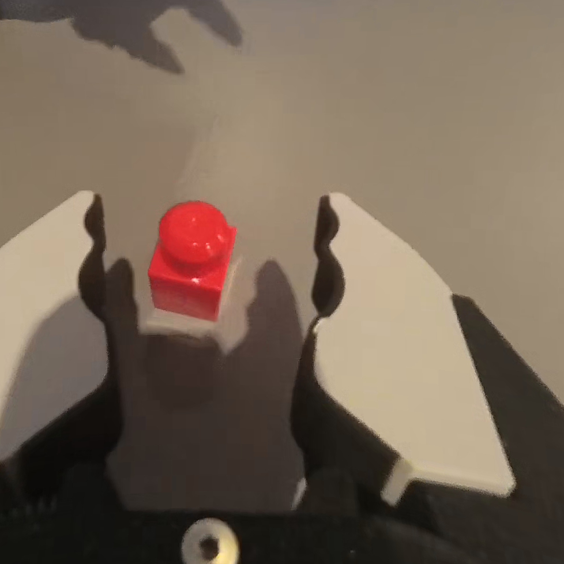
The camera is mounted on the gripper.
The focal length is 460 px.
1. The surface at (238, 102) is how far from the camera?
28.1cm
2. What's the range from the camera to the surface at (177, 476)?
19.1cm
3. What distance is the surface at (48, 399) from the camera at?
6.7cm
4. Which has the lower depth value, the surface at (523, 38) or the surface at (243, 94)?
The surface at (243, 94)
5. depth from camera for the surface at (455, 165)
28.7cm
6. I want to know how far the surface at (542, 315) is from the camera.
25.3cm
